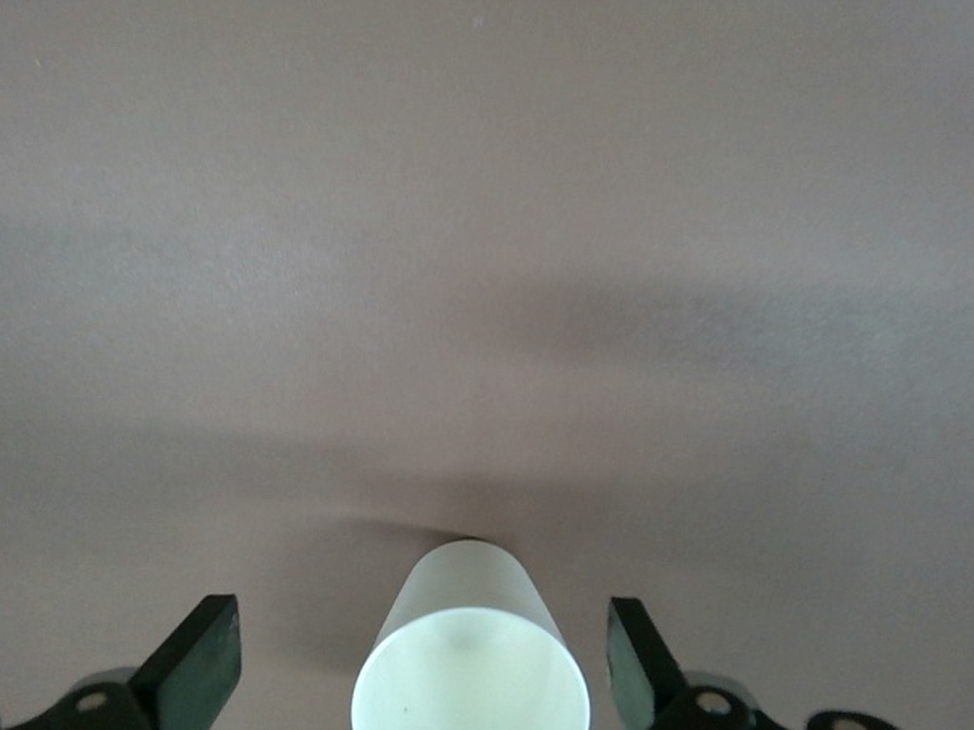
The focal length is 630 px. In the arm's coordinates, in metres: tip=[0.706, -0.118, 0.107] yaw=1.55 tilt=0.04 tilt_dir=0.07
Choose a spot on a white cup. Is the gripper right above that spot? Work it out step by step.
White cup: pixel (469, 680)
Where the gripper would land: (438, 503)
Offset right in the image ≈ 0.013 m
Offset up in the image ≈ -0.074 m
Image right, in the arm's axes = (cos(yaw), sin(yaw)) = (cos(1.55), sin(1.55)) = (0.021, 1.000)
Image up, in the arm's axes = (-sin(yaw), cos(yaw)) = (-1.000, 0.021)
Move = offset right · image right + offset up · image up = 0.013 · (0.021, 1.000) + (-0.074) · (-1.000, 0.021) = (0.074, 0.011) m
New position = tip + move = (0.706, -0.118) + (0.074, 0.011) = (0.780, -0.107) m
Length of the move = √(0.074² + 0.011²) = 0.075 m
Lined up (within 0.02 m)? 0.075 ≥ 0.02, so no
